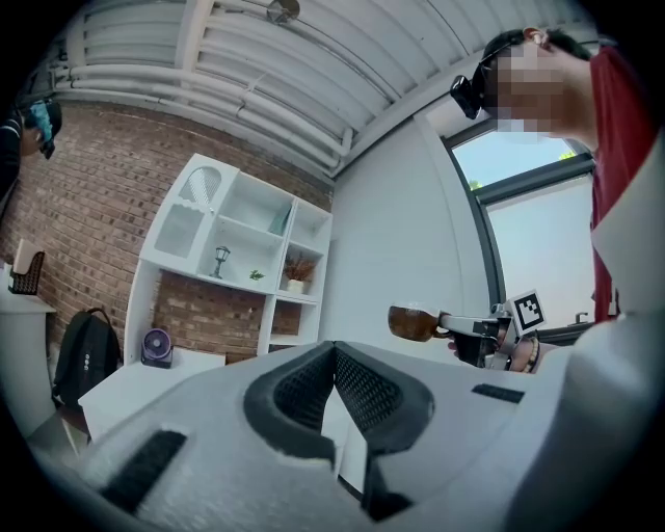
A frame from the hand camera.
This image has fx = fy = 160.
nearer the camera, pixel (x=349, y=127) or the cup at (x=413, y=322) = cup at (x=413, y=322)
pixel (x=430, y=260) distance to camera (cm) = 67.5
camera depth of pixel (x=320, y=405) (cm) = 8.3
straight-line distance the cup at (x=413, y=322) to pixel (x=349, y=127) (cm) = 186.1
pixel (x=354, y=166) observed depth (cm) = 152.8
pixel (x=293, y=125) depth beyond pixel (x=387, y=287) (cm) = 15.0
